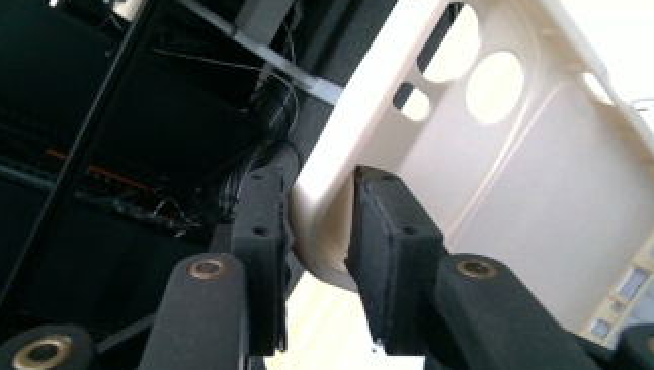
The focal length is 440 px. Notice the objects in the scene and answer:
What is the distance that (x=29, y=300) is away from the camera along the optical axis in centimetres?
104.9

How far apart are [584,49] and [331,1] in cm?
181.1

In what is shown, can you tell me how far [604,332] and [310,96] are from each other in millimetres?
1473

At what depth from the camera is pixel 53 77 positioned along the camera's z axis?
125.5cm

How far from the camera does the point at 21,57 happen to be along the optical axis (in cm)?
118.4

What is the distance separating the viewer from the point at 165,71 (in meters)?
1.32

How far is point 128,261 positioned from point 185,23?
0.84m

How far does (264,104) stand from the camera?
181.0 centimetres

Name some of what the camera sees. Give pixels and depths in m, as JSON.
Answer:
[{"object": "phone case", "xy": [549, 164], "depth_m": 0.128}]

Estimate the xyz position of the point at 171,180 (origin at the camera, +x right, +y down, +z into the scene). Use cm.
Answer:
(-60.7, -1.6, 166.8)

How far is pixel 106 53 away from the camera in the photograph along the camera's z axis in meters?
1.22

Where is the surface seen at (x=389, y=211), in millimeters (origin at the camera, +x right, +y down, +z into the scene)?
(11, 5, 82)

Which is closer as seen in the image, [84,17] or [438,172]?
[438,172]

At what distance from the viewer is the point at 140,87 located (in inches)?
52.37

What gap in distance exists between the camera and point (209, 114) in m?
1.48

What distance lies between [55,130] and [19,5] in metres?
0.46

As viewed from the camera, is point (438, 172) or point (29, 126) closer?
point (438, 172)

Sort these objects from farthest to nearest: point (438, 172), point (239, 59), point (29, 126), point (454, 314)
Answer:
point (239, 59), point (29, 126), point (438, 172), point (454, 314)
